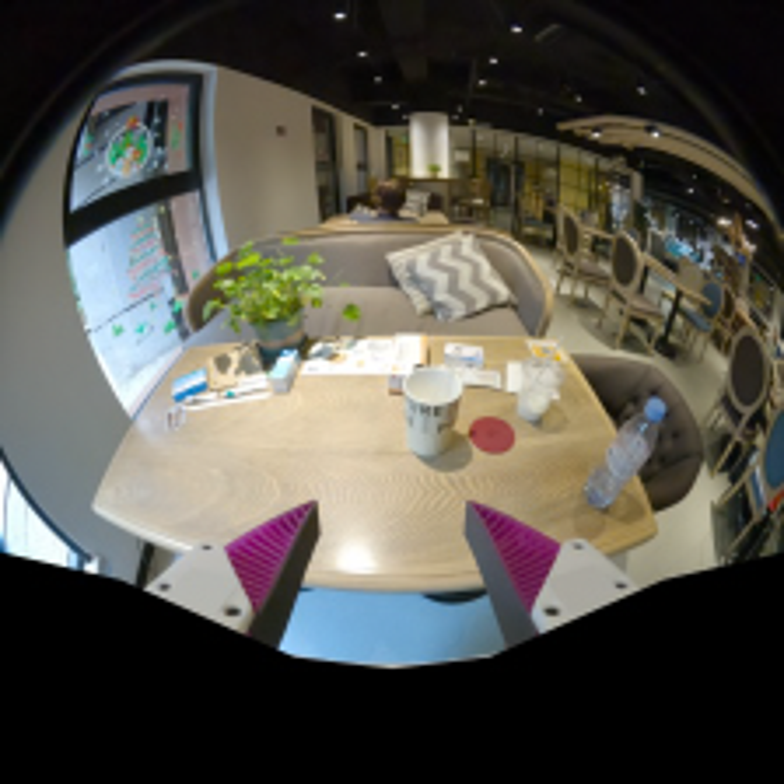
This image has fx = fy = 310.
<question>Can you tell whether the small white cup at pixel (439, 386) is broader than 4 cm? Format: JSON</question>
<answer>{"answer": true}</answer>
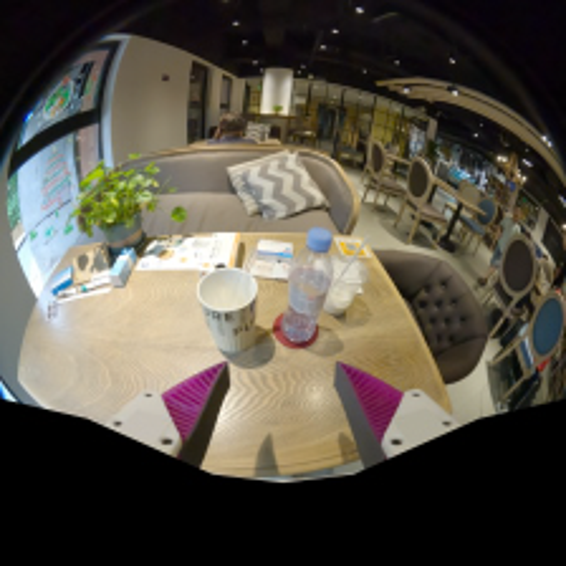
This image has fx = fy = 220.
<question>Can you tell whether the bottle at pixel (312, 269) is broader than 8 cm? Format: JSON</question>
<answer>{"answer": false}</answer>
